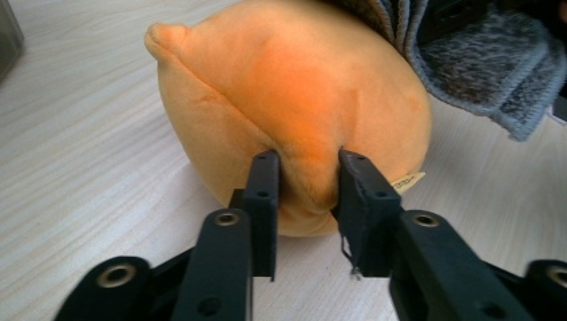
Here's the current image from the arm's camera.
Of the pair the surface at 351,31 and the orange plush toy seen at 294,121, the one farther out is the surface at 351,31.
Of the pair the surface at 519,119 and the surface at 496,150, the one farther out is the surface at 496,150.
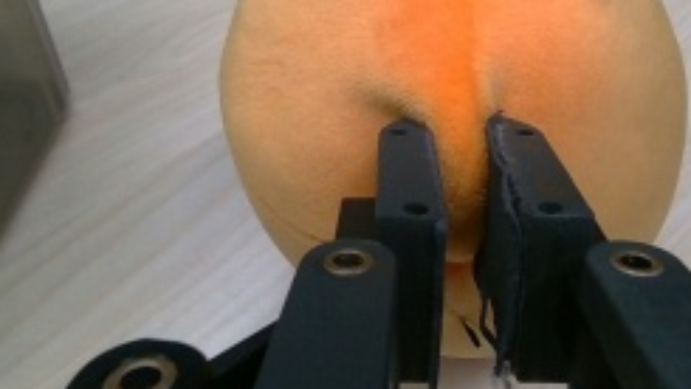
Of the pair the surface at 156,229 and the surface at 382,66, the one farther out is the surface at 156,229.
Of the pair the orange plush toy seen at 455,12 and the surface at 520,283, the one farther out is the orange plush toy seen at 455,12.
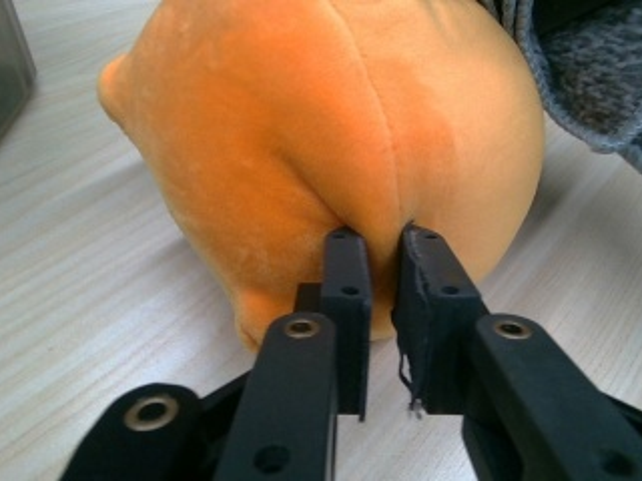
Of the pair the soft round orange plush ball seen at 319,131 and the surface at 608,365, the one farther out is the surface at 608,365.
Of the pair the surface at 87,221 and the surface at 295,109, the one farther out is the surface at 87,221.
